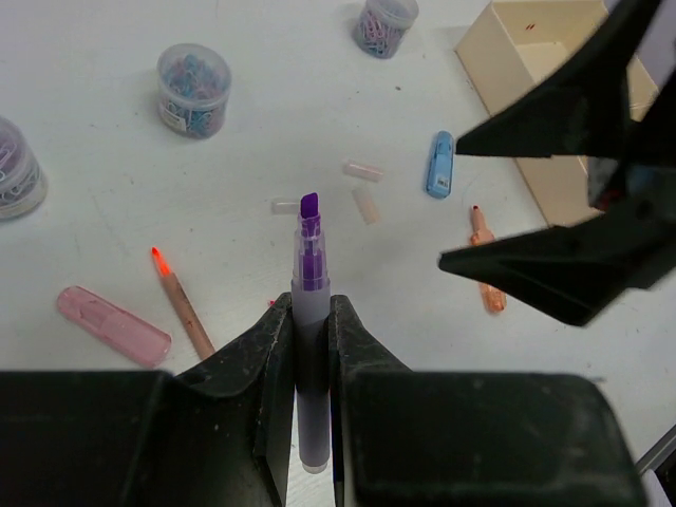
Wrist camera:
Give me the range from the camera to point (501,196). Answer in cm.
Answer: Roughly 48.4 centimeters
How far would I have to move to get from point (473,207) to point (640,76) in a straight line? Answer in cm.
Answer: Roughly 34.2 centimeters
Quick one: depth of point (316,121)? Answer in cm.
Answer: Roughly 42.7 centimeters
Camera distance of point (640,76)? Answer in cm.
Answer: Roughly 55.9 centimeters
